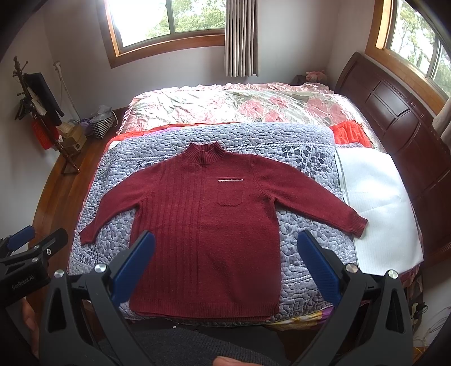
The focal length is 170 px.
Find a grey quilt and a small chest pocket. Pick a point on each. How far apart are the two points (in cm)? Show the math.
Grey quilt: at (307, 147), depth ≈ 63.2 cm
Small chest pocket: at (229, 187), depth ≈ 59.8 cm
Offset in the image plane ≈ 35.3 cm
Depth offset = 63.2 − 59.8 = 3.4 cm
Straight-line distance = √(offset in the image plane² + depth offset²) = √(35.3² + 3.4²) = 35.5 cm
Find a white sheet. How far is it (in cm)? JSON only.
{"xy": [371, 184], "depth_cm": 55.7}
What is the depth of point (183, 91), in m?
1.344
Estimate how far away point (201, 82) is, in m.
1.813
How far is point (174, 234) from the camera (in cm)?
51.1
